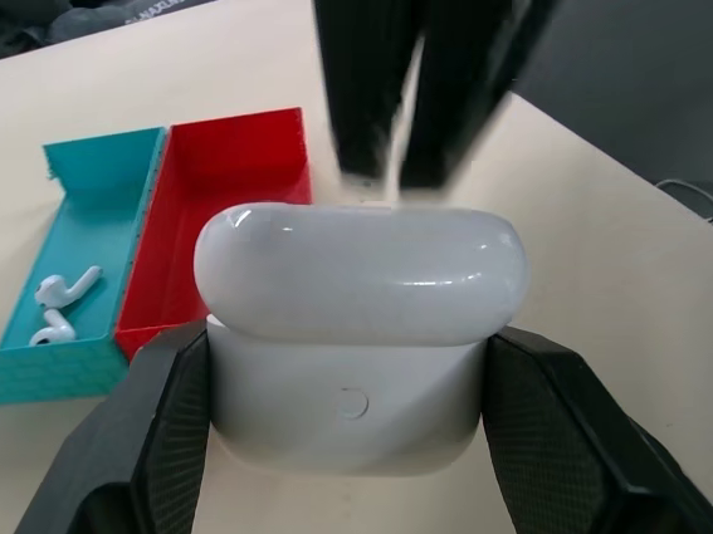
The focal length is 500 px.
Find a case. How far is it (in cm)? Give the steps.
Position in the image: (355, 332)
Opposite edges: (208, 336), (484, 342)
Apparent size = sqrt((484 - 208)^2 + (342 - 336)^2) = 276 px
Physical size: about 4.8 cm
Distance from the camera = focal length * physical size / apparent size = 500 * 4.8 / 276 = 8.7 cm
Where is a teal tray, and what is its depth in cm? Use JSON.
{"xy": [73, 226], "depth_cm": 35.4}
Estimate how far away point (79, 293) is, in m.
0.300
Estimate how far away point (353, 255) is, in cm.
7.8
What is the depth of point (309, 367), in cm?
8.3
